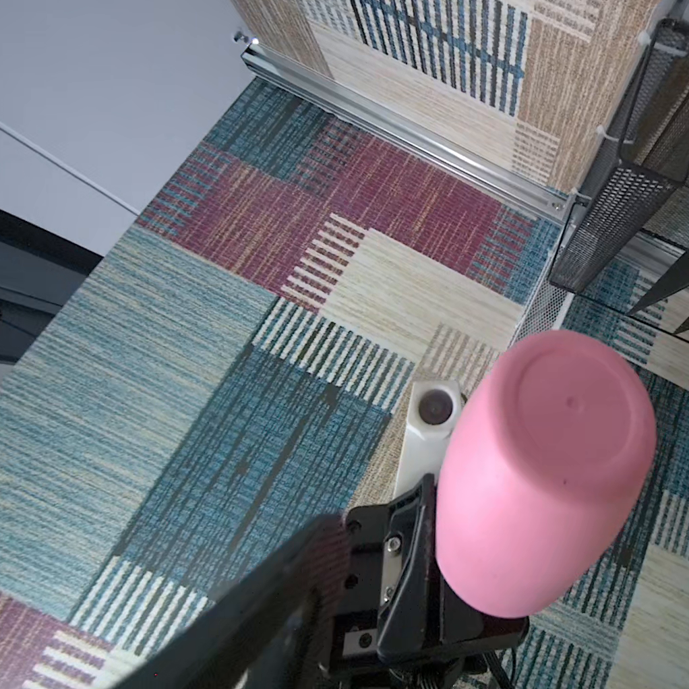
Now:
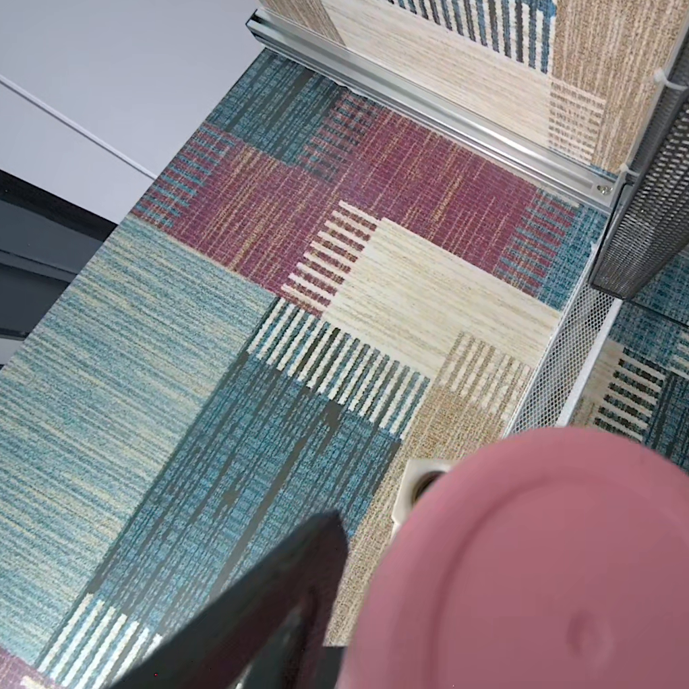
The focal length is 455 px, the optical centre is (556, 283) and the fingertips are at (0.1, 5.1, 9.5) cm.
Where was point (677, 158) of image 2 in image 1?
[613, 194]
